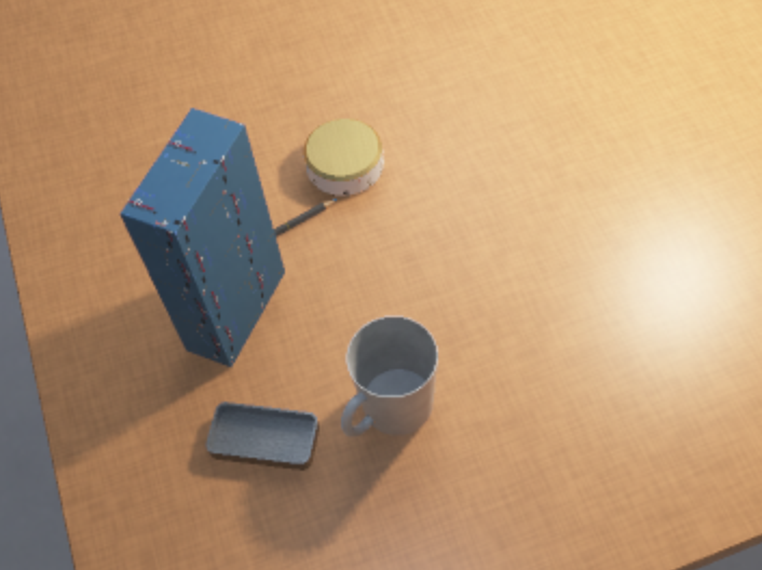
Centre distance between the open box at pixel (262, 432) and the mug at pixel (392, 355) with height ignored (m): 0.13
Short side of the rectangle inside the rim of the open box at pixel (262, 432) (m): 0.05
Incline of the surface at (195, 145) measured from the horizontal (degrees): 0
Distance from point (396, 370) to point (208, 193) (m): 0.27
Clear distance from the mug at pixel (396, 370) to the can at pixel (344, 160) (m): 0.21
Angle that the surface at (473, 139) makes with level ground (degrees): 0
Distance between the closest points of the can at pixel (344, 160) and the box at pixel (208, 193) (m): 0.10
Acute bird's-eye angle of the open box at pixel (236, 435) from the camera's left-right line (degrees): 10
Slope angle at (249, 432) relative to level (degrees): 0
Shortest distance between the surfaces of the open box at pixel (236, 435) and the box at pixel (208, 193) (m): 0.04
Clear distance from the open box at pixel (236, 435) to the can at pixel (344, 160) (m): 0.26
